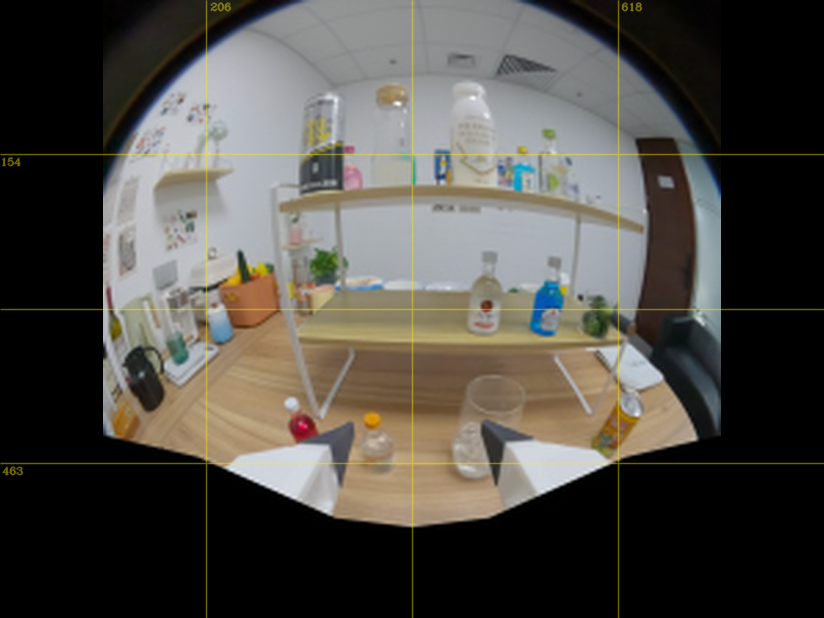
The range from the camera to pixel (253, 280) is 64.3 cm.
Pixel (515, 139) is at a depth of 157.0 cm.
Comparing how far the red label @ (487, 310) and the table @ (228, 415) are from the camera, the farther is the table.
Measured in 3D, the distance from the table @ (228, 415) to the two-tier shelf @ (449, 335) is 42.2 cm.
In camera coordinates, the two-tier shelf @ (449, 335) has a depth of 28.8 cm.
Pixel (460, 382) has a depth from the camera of 44.5 cm.
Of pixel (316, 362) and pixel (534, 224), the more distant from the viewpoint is pixel (534, 224).
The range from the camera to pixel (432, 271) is 210.8 cm.
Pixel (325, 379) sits 45.0 cm from the camera.
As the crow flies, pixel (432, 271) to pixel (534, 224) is 103.2 cm.
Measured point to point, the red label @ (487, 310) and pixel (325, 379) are 34.8 cm apart.
